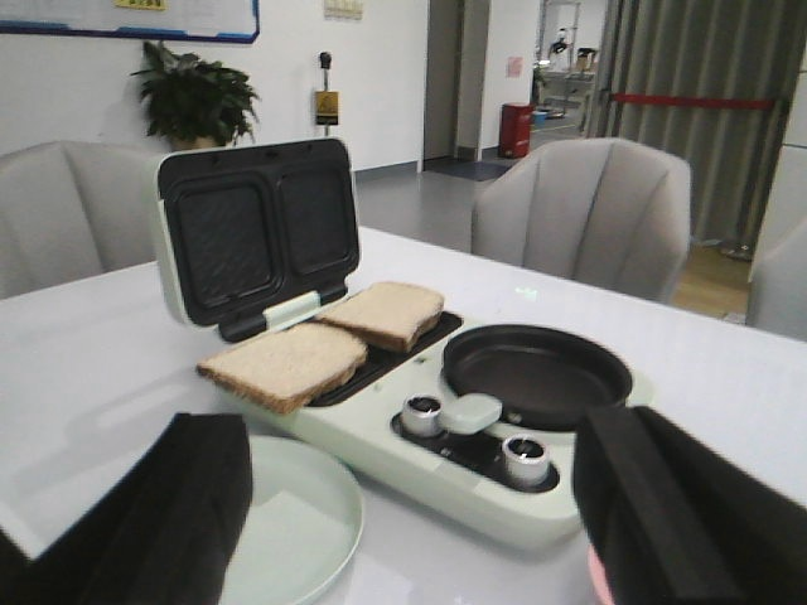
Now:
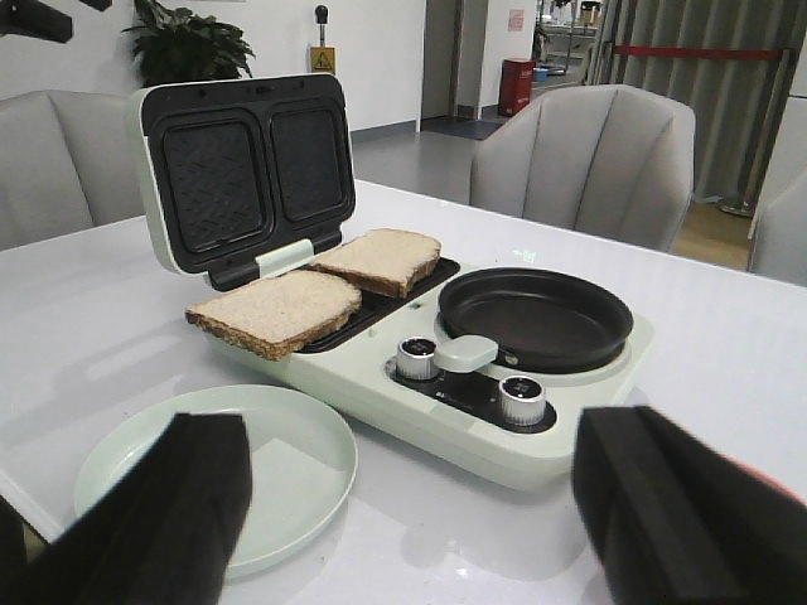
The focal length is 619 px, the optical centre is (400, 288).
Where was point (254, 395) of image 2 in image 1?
[262, 447]
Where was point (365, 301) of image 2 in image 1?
[370, 356]
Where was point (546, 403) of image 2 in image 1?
[549, 464]
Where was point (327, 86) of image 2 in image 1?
[333, 150]
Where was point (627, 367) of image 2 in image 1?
hidden
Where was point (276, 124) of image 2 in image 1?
[285, 185]
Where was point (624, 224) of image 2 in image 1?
[623, 273]
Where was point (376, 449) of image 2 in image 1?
[381, 505]
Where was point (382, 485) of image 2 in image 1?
[388, 543]
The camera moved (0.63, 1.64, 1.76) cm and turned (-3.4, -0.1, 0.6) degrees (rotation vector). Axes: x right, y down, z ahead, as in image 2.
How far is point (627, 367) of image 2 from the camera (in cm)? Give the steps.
Match in image 1: hidden, so can't triangulate
Depth by eye ≈ 49.1 cm
